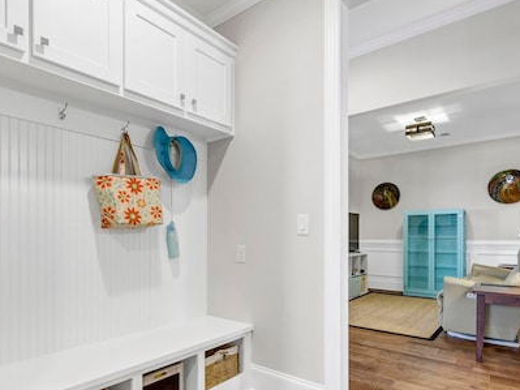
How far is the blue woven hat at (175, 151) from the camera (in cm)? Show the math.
Endpoints: (157, 126), (189, 181)
Real span: about 42.1 cm
Span in pixels = sqrt((189 - 157)^2 + (181 - 126)^2) = 64 px
Focal length: about 350 px
Distance from the camera = focal length * real span / span in pixels = 350 * 42.1 / 64 = 230.2 cm
